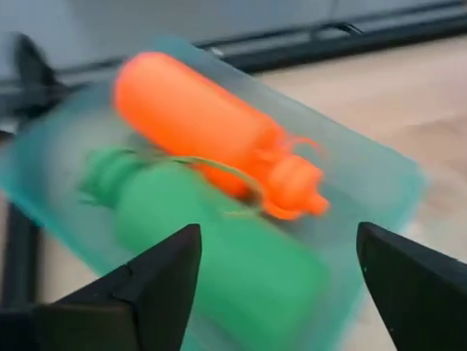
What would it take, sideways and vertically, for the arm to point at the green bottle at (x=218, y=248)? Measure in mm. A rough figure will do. Left 29 mm, then down 45 mm
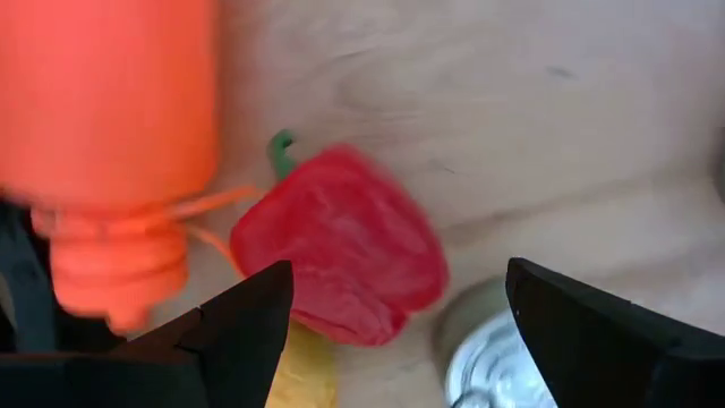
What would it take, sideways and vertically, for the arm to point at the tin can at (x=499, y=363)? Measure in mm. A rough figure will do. Right 53 mm, then down 73 mm
